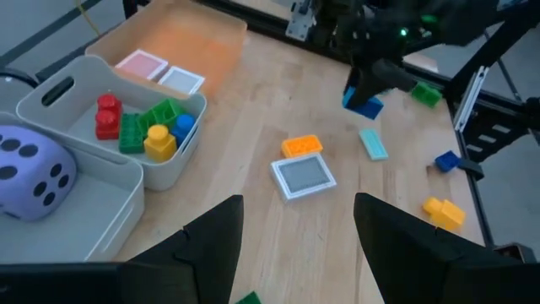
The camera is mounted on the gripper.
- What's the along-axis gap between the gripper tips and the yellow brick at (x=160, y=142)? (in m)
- roughly 0.256 m
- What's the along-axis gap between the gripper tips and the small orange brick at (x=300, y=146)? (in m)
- roughly 0.344 m
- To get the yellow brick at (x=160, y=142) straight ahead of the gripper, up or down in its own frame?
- down
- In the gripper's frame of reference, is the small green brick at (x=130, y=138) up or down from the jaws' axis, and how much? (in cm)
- down 5.8 cm
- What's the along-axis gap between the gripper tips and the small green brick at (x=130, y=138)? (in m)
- roughly 0.283 m
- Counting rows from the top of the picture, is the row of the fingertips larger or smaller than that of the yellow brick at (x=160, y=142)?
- larger
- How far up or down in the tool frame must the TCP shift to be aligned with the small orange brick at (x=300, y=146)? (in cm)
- down 9.0 cm
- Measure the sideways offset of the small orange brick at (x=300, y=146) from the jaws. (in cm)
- right 3.7 cm
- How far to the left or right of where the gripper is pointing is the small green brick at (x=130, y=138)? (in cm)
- left 21.8 cm
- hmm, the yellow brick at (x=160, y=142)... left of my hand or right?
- left
